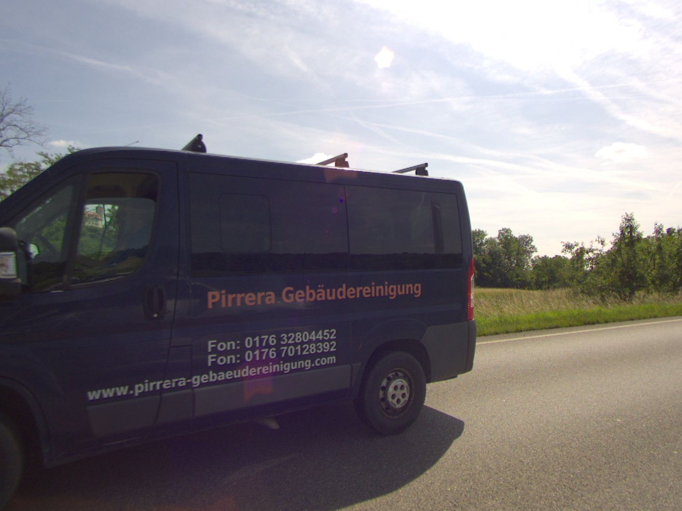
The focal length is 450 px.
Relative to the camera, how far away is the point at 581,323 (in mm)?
10571

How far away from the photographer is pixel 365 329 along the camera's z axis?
3573 mm

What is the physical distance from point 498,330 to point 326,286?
2.05 meters

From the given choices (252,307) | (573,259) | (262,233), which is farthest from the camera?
(573,259)

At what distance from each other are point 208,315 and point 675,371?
6213 millimetres

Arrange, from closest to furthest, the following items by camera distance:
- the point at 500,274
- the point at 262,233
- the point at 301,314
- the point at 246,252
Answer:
1. the point at 301,314
2. the point at 262,233
3. the point at 246,252
4. the point at 500,274

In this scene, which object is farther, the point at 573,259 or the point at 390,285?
the point at 573,259

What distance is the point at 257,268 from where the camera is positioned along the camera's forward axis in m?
3.35

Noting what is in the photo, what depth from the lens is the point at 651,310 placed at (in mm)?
13072

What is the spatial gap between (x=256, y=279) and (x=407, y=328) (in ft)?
4.76

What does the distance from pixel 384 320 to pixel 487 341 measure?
58.8 inches

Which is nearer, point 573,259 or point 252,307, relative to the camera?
point 252,307

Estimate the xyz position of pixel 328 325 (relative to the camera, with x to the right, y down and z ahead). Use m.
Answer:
(-0.10, 0.51, 3.40)

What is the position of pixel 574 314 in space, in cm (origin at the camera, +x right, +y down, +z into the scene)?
(569, 137, 1125)

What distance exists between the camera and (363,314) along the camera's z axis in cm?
363

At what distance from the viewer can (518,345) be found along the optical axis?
474 centimetres

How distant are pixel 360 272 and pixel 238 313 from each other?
105cm

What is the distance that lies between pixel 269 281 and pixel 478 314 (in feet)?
7.16

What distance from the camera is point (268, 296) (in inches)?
125

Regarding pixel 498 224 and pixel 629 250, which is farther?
pixel 629 250

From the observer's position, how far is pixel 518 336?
4.71 metres

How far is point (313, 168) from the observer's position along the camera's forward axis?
3.50m

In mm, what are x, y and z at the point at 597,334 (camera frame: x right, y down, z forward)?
(4992, 1481, 9032)
